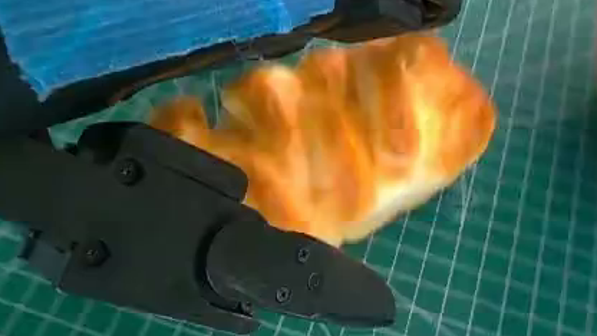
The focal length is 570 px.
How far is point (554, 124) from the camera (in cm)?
22.5
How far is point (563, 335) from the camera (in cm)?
18.5
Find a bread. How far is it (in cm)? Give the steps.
Position in the image: (345, 138)
Endpoints: (301, 61), (369, 233)
Size in pixels = √((369 - 301)² + (233 - 61)²) = 185 px
Physical size ≈ 5.7 cm
Distance = focal length × physical size / size in pixels = 570 × 5.7 / 185 = 17.6 cm
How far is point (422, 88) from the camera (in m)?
0.170
